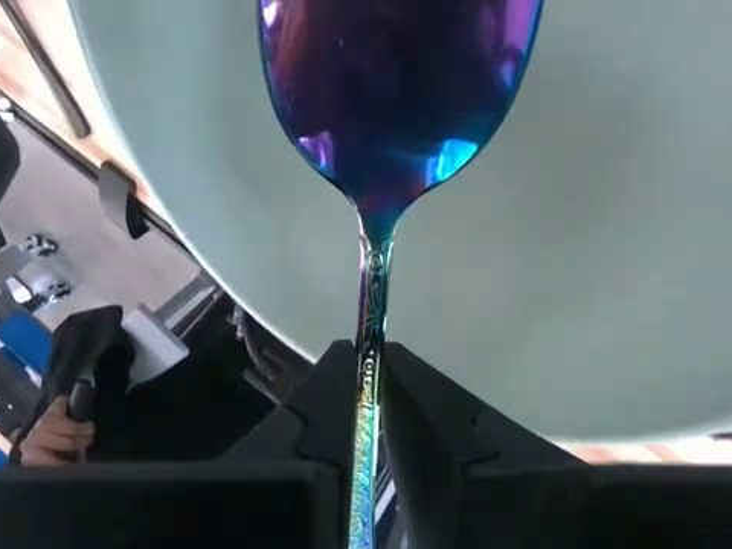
How far is the spoon at (397, 70) from where the fingertips are in inches?
Answer:
The distance separating the spoon at (397, 70) from the fingertips is 2.3 in.
